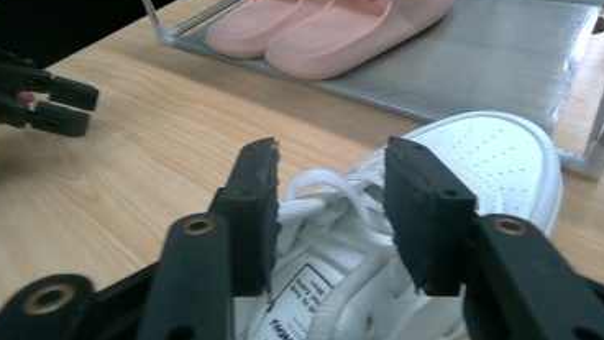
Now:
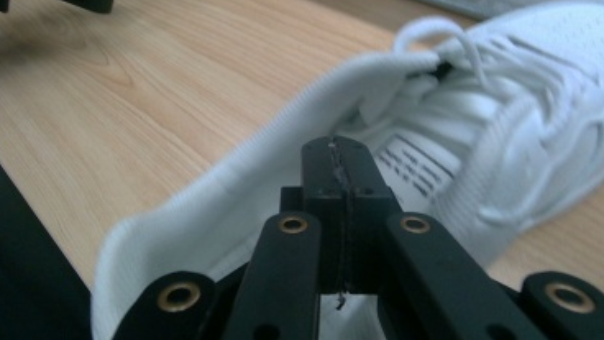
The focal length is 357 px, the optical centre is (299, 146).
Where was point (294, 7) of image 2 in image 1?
[251, 114]
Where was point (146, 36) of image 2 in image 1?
[116, 149]
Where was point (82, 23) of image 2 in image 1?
[61, 139]
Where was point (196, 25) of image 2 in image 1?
[162, 136]
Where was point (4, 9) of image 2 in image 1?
out of view
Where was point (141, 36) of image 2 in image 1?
[112, 149]
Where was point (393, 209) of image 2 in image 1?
on the gripper
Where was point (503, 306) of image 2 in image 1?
on the gripper
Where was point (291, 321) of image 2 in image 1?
on the gripper
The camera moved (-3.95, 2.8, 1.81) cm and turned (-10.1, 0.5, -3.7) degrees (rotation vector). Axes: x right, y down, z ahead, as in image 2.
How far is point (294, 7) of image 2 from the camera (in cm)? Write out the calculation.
Match in image 1: (251, 114)
Lens distortion: small
With the camera's turn undone = (251, 114) rotated by (10.1, -0.5, 3.7) degrees = (251, 46)
Shift in x = 251 - 294 = -43 px
Pixels from centre = 251 - 299 = -48 px
Depth = (focal length · move right - pixels from centre · move ahead) / shift = (357 · (-3.95) - (-48) · 1.81) / (-43) = (-1410.15 - (-86.88)) / (-43) = -1323.27 / (-43) = 30.8 cm
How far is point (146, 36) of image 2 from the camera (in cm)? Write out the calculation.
Match in image 1: (116, 149)
Lens distortion: small
With the camera's turn undone = (116, 149) rotated by (10.1, -0.5, 3.7) degrees = (111, 73)
Shift in y = 73 - 36 = 37 px
Pixels from centre = 73 - 146 = -73 px
Depth = (focal length · move down - pixels from centre · move ahead) / shift = (357 · 2.8 - (-73) · 1.81) / 37 = (999.6 - (-132.13)) / 37 = 1131.73 / 37 = 30.6 cm
